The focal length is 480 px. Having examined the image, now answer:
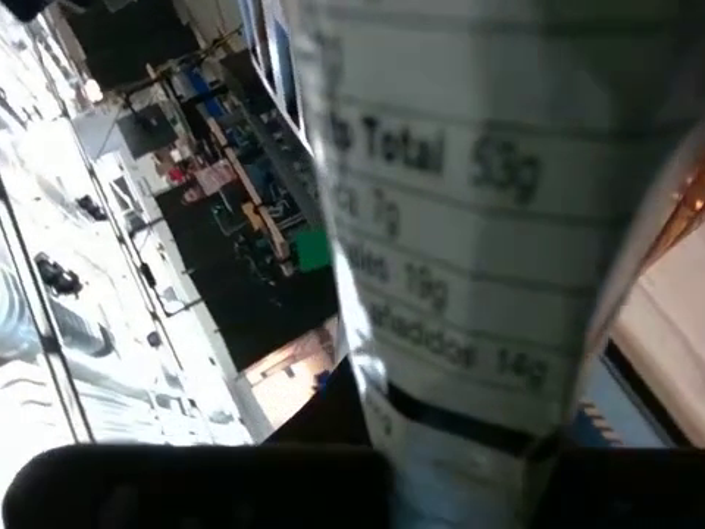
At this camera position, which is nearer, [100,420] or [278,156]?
[100,420]

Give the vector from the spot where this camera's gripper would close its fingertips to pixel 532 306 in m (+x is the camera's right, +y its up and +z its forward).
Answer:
(0.010, 0.015, -0.056)

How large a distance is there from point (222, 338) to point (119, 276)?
1017mm

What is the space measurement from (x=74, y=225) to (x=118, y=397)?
151.7 cm

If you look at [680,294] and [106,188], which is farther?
[106,188]

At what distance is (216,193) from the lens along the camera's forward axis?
171.08 inches

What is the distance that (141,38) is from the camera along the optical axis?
4.464 meters

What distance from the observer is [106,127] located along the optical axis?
424.9cm

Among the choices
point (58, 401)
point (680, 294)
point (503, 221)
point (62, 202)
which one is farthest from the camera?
point (62, 202)

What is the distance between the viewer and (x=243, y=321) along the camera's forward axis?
14.082 ft

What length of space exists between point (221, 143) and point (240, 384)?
2199 mm

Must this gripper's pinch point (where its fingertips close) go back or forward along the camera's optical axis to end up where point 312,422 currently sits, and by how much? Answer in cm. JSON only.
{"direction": "back", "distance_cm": 4.6}

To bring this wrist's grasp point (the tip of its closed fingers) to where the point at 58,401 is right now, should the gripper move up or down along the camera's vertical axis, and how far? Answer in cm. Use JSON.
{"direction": "down", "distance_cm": 84.6}

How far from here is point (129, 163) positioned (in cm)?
425.3

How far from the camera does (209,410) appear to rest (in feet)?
13.464

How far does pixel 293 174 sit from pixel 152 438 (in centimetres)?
246.6

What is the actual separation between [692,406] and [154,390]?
4059mm

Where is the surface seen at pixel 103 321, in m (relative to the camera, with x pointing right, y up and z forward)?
(-1.996, -0.454, 3.795)

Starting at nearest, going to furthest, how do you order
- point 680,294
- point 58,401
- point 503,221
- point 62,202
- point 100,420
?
point 503,221, point 680,294, point 58,401, point 100,420, point 62,202

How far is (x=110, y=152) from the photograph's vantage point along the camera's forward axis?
4226mm

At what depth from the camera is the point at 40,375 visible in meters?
2.956

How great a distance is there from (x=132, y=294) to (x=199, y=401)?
3.555 feet

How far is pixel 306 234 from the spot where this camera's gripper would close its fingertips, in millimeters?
4119

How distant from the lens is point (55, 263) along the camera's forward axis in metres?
3.640

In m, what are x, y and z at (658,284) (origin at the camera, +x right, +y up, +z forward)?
(0.283, -0.018, 0.436)

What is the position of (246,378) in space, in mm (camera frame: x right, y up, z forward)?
(-947, -1015, 4228)

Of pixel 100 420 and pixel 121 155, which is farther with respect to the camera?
pixel 121 155
